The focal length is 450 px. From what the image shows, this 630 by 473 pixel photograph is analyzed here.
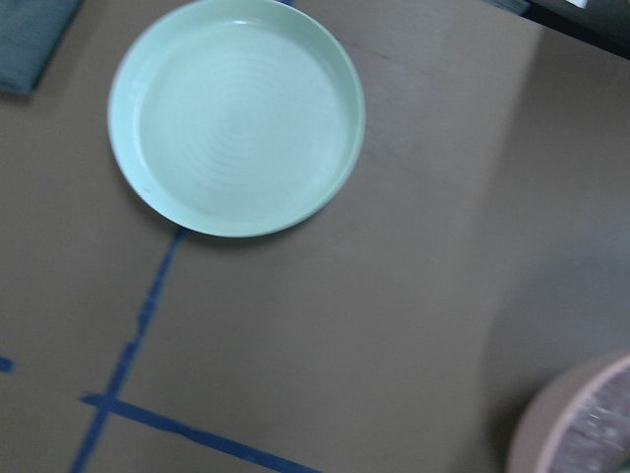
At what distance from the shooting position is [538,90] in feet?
1.23

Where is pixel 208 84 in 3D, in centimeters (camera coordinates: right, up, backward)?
(-8.4, 11.8, -35.6)

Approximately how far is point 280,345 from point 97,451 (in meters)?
0.15

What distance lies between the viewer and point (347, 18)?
372mm

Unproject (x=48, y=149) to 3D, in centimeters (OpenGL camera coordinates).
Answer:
(-20.2, 6.5, -34.4)

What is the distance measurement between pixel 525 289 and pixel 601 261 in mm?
69

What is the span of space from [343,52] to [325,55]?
0.01 metres

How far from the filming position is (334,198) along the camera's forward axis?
13.98 inches

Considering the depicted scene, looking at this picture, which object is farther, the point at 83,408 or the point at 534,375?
the point at 534,375

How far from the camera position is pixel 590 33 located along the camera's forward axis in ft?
1.27

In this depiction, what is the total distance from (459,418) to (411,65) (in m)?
0.28

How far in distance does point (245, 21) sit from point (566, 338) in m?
0.36

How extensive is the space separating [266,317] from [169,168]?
134 millimetres

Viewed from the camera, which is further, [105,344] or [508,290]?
[508,290]

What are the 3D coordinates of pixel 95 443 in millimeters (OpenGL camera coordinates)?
(-157, -149, -323)

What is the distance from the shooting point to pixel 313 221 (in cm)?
35.2

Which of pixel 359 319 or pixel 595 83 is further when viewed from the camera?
pixel 595 83

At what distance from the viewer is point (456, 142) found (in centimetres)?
36.6

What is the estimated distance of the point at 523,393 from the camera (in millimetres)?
348

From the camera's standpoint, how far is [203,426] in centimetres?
33.0

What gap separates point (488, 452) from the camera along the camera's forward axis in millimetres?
342
